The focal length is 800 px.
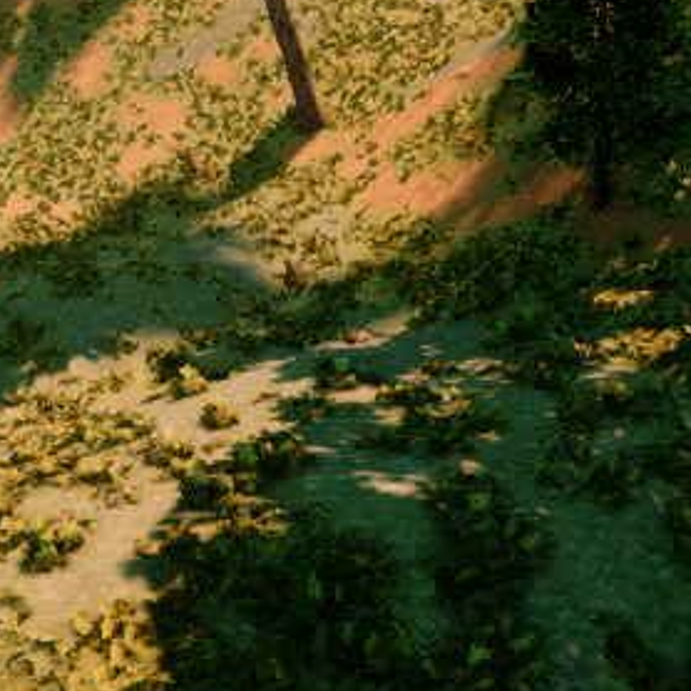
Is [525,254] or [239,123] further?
[239,123]

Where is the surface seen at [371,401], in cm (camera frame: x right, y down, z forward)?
(35, 94, 1263)

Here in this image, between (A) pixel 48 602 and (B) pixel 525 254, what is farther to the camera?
(B) pixel 525 254

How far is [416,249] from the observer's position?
19971mm

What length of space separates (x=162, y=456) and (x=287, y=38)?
702 inches

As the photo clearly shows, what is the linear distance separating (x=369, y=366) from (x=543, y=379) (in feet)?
9.52

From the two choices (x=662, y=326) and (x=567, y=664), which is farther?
(x=662, y=326)

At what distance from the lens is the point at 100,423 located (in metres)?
13.0

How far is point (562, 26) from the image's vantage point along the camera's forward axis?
14566 millimetres

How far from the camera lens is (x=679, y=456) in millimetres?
10875

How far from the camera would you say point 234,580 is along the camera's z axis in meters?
7.55

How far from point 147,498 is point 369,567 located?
117 inches

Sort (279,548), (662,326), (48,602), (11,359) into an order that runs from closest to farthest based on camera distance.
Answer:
(48,602)
(279,548)
(662,326)
(11,359)

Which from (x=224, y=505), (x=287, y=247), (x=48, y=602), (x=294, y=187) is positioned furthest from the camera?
(x=294, y=187)

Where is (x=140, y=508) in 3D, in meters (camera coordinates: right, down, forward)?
(-2.42, 1.93, 8.93)

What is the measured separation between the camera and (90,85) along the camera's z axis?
2948 centimetres

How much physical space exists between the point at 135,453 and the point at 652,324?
8880 millimetres

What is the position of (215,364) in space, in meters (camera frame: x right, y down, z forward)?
(-2.68, 0.44, 15.81)

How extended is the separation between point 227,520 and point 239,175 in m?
18.6

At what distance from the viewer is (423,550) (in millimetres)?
8294

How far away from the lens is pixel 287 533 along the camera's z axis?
8.36 m

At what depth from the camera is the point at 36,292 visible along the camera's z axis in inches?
730

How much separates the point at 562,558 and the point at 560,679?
1500mm
